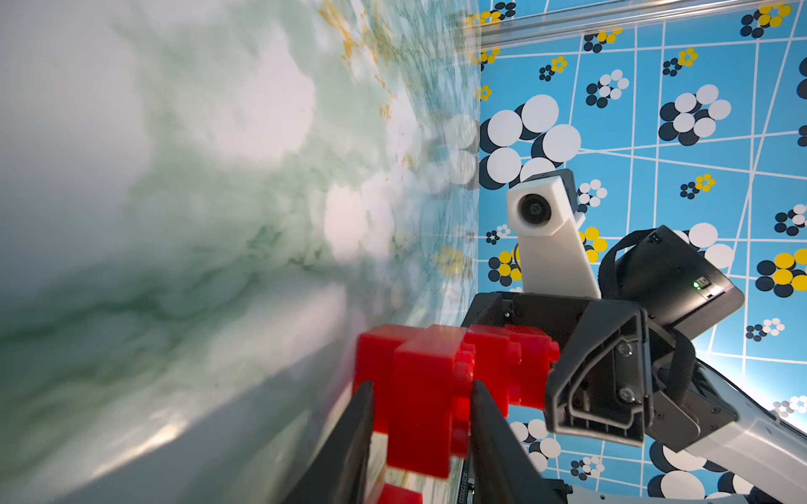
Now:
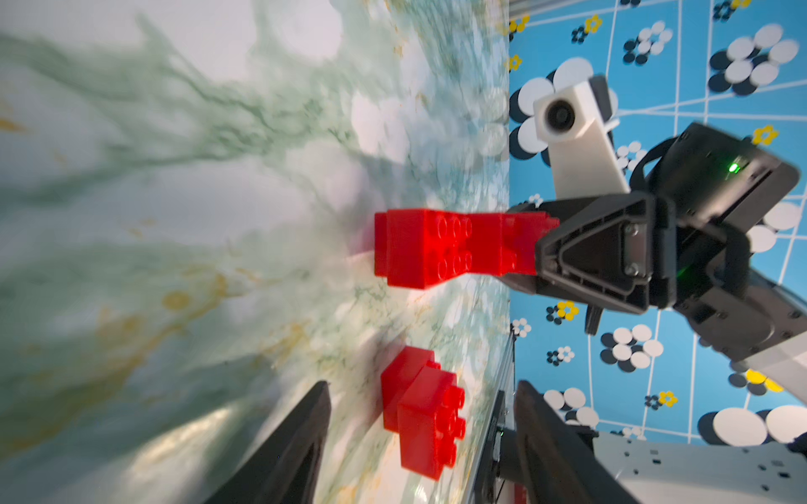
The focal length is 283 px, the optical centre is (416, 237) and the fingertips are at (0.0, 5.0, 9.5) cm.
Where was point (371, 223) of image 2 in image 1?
[350, 354]
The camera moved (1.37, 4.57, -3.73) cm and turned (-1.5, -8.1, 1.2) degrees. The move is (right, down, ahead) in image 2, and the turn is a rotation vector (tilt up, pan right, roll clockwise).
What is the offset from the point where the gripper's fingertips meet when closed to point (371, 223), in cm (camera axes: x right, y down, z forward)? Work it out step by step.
In image 1: (350, 354)
Lens distortion: small
Without the rotation = (350, 354) rotated by (1.5, 8.1, -1.2) degrees = (394, 344)
Parallax in y = 344 - 223 = 121 px
Pixels from centre = 344 - 237 = 107 px
Depth = (focal length · move down - pixels from centre · move ahead) / parallax = (283 · 4.57 - 107 · (-3.73)) / 121 = (1293.31 - (-399.11)) / 121 = 1692.42 / 121 = 14.0 cm
Right of the camera = (x - centre x) · depth / focal length = (371 - 416) · 14.0 / 283 = -2.2 cm
Down from the camera = (y - centre y) · depth / focal length = (223 - 237) · 14.0 / 283 = -0.7 cm
From the fingertips = (right, down, depth) - fingertips = (-2.2, -0.7, 14.0) - (0.0, 5.0, 9.5) = (-2.2, -5.7, 4.5) cm
If I closed now, would that point be between the fingertips? no
